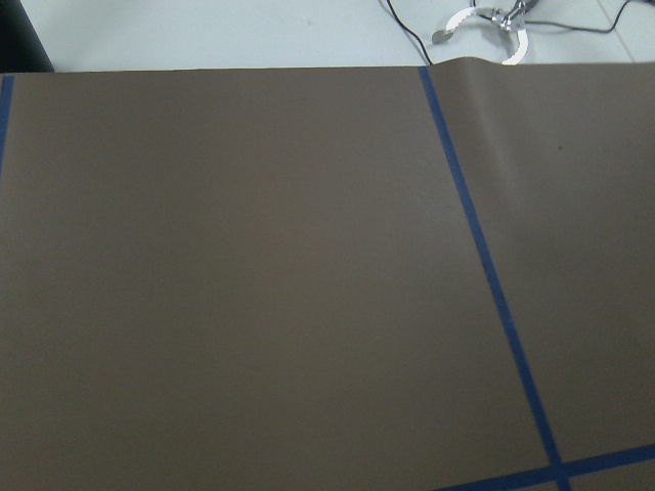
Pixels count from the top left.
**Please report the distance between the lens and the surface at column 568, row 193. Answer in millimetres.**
458 mm

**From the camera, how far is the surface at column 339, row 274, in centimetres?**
39.1 cm

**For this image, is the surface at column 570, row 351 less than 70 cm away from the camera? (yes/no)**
yes

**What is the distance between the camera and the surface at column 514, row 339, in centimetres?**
38.6 cm

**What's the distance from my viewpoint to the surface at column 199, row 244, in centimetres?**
38.6 cm

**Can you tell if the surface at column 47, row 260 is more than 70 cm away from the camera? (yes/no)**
no

